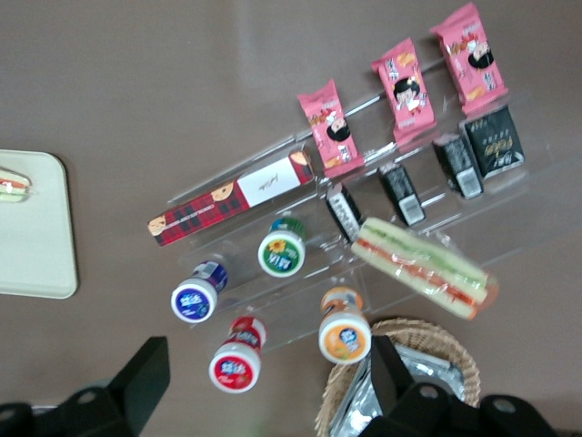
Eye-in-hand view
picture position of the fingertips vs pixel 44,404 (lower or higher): Higher.
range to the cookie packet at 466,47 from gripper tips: 44.8 cm.
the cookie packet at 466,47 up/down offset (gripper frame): Up by 23.0 cm.
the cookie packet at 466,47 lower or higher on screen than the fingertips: Higher.
